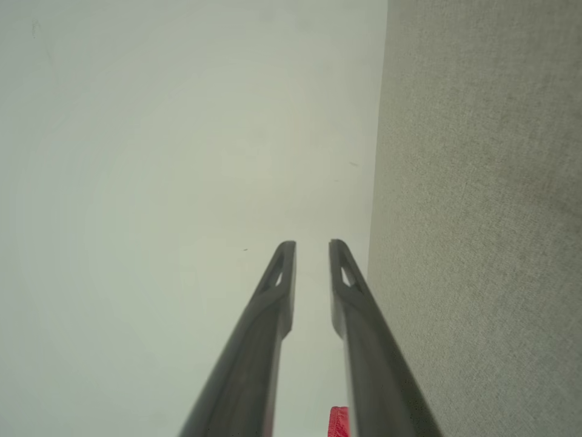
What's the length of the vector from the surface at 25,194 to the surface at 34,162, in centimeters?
5.0 centimeters

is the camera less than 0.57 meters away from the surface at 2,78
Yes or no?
Yes

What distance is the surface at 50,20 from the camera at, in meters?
0.393 meters

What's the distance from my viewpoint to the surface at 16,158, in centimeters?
43.9 centimeters

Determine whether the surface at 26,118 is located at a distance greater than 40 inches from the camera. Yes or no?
No

